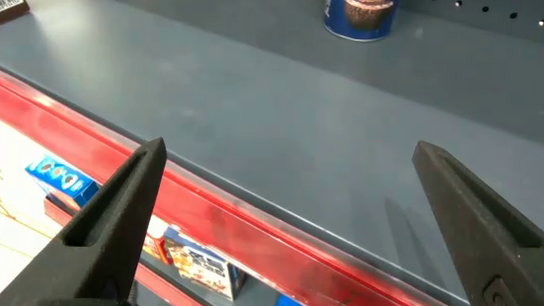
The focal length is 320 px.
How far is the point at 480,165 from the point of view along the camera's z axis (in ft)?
0.642

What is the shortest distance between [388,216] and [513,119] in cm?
13.3

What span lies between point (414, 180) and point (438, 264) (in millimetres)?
50

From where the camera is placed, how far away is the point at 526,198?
17.8 centimetres

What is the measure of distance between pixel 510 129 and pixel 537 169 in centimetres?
3.5

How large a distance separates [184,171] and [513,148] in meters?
0.207

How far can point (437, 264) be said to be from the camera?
15.2cm

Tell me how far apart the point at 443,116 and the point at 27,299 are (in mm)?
240

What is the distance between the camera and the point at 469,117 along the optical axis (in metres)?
0.226

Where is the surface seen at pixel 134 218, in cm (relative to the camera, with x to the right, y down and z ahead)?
(-4.0, 1.9, 9.3)

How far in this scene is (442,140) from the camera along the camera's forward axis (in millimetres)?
209

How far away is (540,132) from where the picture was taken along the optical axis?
0.215m

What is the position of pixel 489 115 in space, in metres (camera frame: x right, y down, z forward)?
(0.152, -0.026, 0.226)

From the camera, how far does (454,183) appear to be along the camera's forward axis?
0.322ft

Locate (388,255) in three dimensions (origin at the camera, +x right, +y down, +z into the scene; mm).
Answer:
(56, 49, 155)

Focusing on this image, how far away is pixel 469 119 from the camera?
0.735 ft

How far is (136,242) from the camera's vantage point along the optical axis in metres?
0.093
